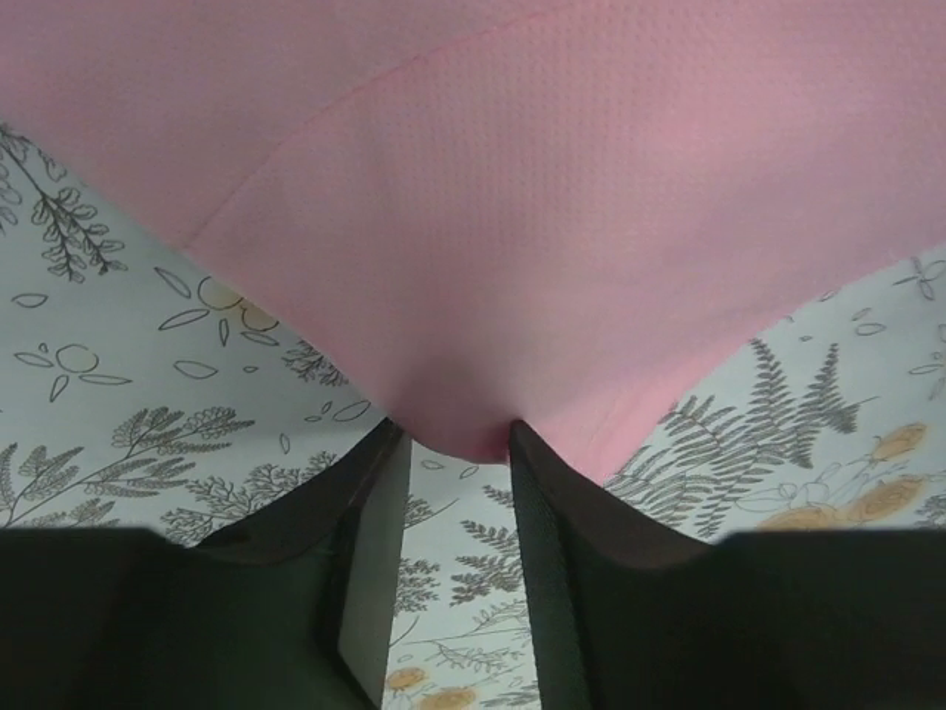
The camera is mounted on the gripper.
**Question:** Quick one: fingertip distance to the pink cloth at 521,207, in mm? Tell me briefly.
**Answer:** The straight-line distance between the gripper tips and the pink cloth at 521,207 is 61 mm.

